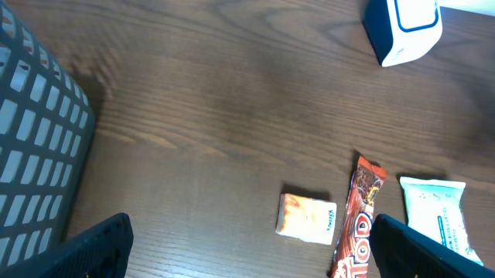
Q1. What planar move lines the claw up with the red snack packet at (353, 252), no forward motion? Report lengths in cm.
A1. Correction is 13.7 centimeters right and 20.7 centimeters down.

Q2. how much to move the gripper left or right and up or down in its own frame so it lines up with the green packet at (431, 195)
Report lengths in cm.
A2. You'd move 26.1 centimeters right and 15.6 centimeters down.

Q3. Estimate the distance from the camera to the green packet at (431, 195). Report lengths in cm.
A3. Estimated at 35.5 centimeters.

